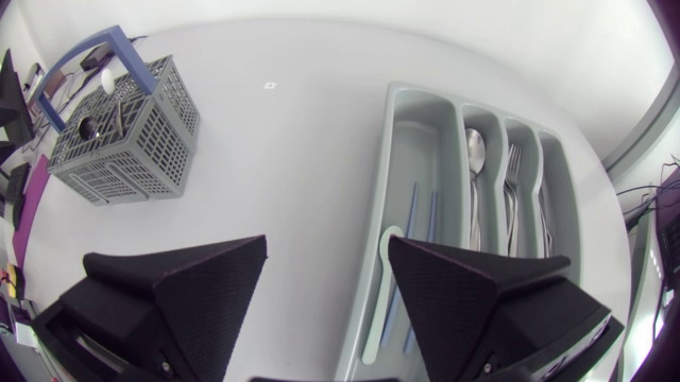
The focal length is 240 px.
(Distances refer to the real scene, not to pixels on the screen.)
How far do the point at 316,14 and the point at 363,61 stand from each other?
0.756 ft

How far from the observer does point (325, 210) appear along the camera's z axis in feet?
0.83

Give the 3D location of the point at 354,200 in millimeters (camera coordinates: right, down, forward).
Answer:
(26, 23, 260)

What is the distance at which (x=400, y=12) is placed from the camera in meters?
0.43

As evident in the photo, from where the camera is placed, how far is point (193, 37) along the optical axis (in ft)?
1.62

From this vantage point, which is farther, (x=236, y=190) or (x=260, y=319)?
(x=236, y=190)

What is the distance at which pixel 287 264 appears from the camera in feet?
0.74

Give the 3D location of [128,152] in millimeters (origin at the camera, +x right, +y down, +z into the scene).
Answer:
(-196, -26, 173)

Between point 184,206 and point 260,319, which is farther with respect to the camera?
point 184,206

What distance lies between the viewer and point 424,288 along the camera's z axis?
7.7 centimetres

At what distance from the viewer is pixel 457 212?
201 mm

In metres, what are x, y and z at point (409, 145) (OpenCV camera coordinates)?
(0.100, -0.041, 0.292)

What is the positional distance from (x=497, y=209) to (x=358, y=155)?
17.8 centimetres

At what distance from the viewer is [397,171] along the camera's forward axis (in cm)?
27.5

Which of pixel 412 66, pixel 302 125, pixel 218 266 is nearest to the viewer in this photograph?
pixel 218 266

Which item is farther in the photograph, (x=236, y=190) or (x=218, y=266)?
(x=236, y=190)

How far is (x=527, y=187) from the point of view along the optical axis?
0.774 feet

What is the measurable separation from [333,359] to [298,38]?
1.733ft

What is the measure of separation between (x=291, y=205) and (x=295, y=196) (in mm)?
11

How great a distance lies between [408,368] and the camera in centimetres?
16.7

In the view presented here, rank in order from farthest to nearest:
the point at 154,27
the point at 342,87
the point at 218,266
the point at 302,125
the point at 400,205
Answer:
the point at 154,27 > the point at 342,87 > the point at 302,125 > the point at 400,205 > the point at 218,266

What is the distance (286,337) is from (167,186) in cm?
20.9

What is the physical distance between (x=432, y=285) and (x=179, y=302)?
0.08 m
